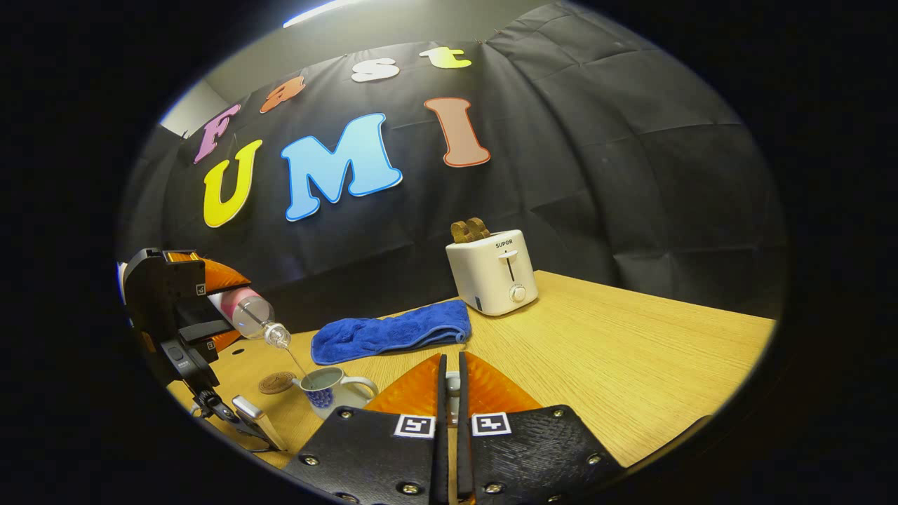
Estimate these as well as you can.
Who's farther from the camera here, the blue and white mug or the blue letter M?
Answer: The blue letter M.
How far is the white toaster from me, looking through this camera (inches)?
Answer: 15.5 inches.
